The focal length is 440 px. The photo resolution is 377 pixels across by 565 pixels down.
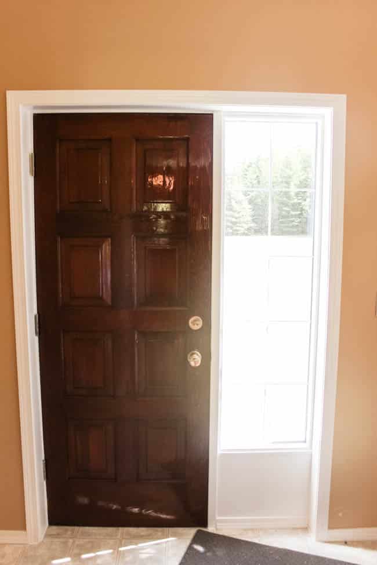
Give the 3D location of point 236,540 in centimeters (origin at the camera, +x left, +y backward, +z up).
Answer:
(-24, -225, -132)

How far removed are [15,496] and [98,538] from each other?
1.55ft

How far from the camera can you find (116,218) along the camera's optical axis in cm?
214

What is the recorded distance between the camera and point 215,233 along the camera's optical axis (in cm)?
217

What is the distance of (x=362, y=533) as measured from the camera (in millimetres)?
2275

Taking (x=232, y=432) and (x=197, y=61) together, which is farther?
(x=232, y=432)

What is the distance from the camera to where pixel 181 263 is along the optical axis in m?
2.19

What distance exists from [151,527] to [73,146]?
6.57 ft

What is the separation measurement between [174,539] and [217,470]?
0.40 m

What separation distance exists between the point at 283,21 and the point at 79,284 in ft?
5.04

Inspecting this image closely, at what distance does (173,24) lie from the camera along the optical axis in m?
1.96

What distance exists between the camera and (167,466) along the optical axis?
2324 mm

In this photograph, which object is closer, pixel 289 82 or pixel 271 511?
pixel 289 82

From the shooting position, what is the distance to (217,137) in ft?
6.95

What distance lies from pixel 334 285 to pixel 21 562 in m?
2.00

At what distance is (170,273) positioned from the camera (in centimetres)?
219

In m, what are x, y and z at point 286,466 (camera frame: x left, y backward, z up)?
(-0.52, -2.34, -0.97)

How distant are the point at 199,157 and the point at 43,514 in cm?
199

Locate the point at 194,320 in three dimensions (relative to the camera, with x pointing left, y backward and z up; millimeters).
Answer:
(-30, -2209, -191)

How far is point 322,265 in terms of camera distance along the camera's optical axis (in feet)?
7.14
